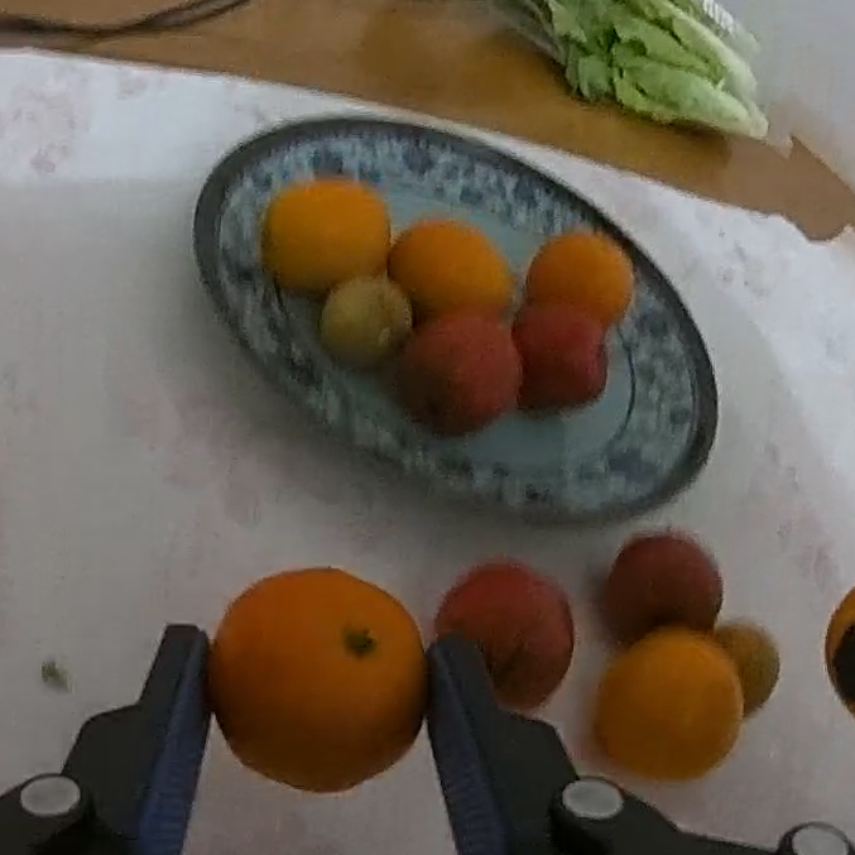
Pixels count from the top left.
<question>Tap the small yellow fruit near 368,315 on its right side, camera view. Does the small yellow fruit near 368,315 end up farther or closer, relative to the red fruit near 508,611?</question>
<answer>farther</answer>
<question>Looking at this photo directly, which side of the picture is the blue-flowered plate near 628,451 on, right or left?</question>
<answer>right</answer>
